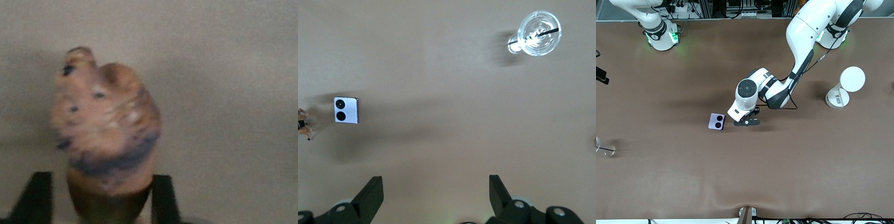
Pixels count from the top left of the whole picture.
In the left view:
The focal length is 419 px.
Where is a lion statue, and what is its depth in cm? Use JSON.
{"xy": [104, 128], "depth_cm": 11.4}
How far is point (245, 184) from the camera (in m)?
0.20
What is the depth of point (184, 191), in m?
0.20
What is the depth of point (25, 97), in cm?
18.2
